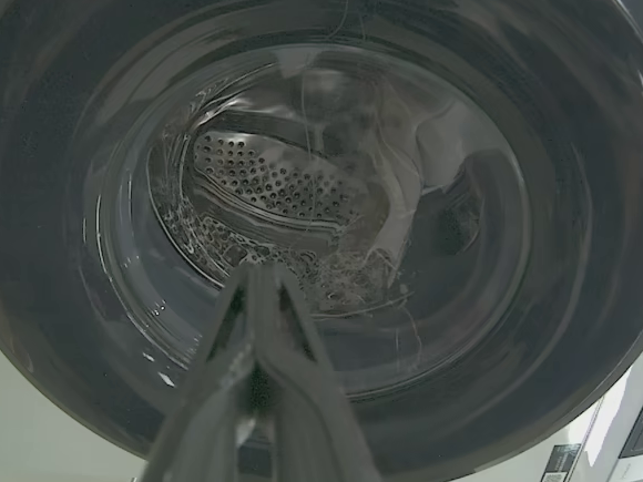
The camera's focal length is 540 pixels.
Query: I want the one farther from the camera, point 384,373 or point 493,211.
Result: Point 384,373.
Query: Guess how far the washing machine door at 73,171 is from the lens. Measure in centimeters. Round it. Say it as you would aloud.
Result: Thirty-seven centimetres.
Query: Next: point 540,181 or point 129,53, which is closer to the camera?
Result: Point 129,53.
